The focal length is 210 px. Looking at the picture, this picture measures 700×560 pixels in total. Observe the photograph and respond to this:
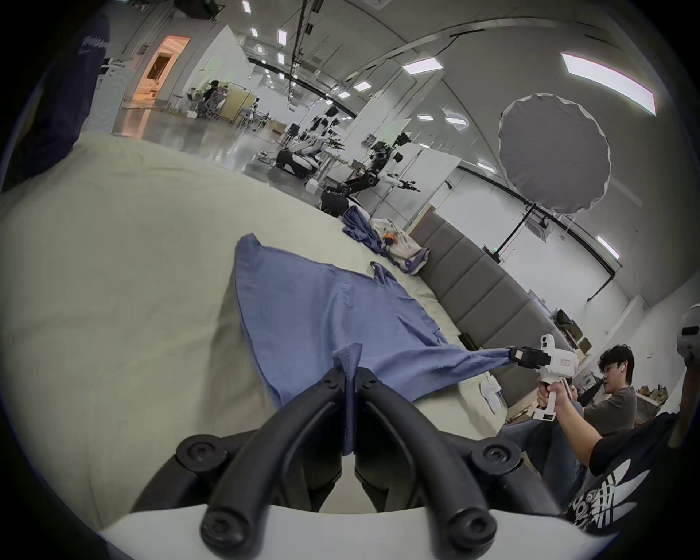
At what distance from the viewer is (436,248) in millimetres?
1082

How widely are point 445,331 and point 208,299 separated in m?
0.788

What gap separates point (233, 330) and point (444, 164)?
10.587 feet

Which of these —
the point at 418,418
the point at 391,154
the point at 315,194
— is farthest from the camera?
the point at 315,194

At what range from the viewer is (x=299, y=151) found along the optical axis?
3.414 meters

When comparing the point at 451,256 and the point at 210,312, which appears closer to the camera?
the point at 210,312

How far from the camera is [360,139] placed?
4.935m

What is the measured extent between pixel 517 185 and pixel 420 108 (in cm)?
714.7

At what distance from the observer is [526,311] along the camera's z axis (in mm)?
652

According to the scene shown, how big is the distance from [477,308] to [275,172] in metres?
3.513

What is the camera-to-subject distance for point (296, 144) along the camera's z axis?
3273 millimetres

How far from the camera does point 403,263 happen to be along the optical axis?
1.039 meters

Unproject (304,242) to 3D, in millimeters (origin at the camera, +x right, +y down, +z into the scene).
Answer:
(-138, -116, 606)

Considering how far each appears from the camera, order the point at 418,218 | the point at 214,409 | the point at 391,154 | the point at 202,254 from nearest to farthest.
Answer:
1. the point at 214,409
2. the point at 202,254
3. the point at 418,218
4. the point at 391,154

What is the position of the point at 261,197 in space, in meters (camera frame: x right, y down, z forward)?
(-0.320, -0.303, 0.672)

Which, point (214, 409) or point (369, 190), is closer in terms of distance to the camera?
point (214, 409)

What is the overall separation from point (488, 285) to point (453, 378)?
1.973 ft

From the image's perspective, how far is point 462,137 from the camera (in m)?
6.218

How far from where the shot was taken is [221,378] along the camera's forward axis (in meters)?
0.196

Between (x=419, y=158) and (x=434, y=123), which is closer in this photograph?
(x=419, y=158)

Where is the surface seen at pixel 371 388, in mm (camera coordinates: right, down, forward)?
(10, 48, 83)

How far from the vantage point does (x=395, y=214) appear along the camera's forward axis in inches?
121.85

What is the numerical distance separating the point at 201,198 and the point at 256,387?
50.1cm
